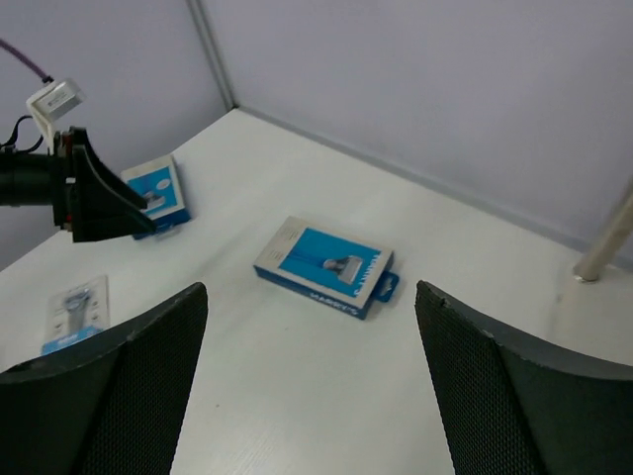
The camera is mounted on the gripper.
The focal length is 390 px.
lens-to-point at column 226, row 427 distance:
48.9 centimeters.
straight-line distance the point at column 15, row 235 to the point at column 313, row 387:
69.5 centimeters.
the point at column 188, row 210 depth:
76.2 centimeters.
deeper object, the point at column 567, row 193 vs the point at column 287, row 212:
The point at column 287, row 212.
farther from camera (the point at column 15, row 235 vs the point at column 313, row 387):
The point at column 15, row 235.
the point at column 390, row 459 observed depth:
43.7 centimeters.
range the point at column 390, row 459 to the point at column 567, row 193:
43.9 centimeters.
